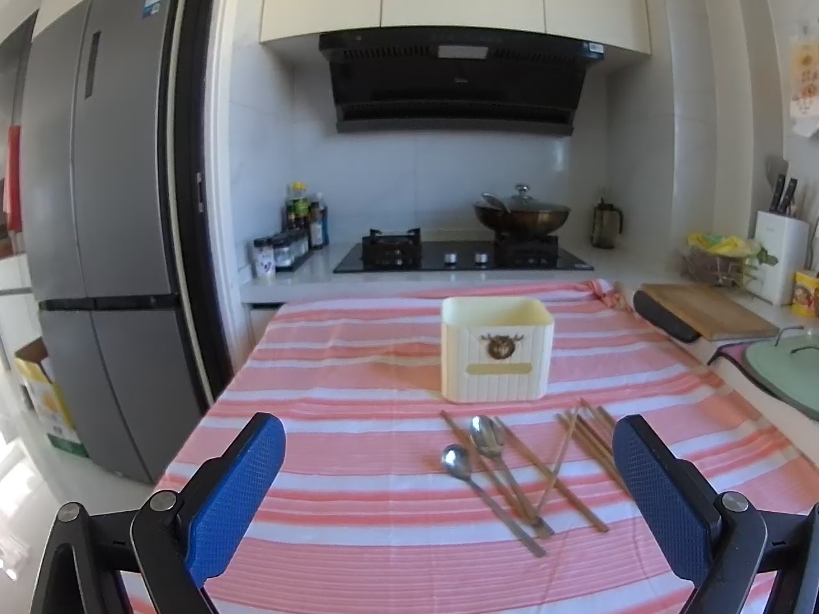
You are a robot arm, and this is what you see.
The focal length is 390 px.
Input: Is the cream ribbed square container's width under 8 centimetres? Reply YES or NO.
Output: NO
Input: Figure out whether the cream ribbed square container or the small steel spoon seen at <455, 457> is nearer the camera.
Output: The closer one is the small steel spoon.
